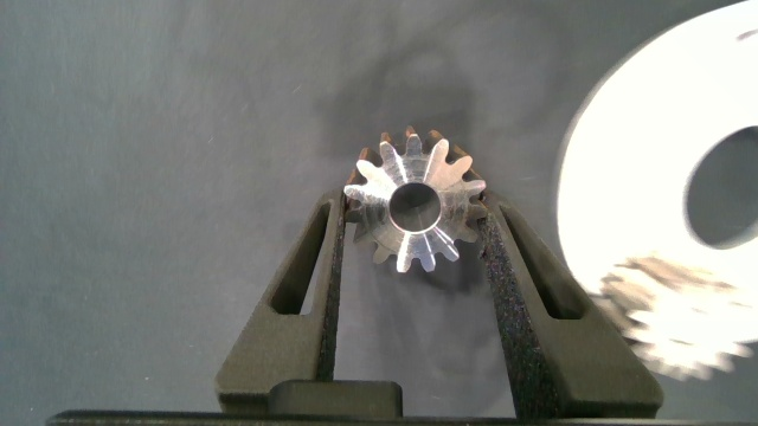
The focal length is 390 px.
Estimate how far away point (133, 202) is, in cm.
16.0
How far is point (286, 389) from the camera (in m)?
0.060
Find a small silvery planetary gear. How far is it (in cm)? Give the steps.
Position in the image: (428, 224)
Opposite edges: (360, 222), (462, 178)
Size in the image = sqrt((462 - 360)^2 + (222 - 178)^2) = 111 px
Physical size: about 3.5 cm
Depth = focal length * physical size / size in the image = 390 * 3.5 / 111 = 12.3 cm
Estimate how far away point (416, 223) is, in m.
0.126
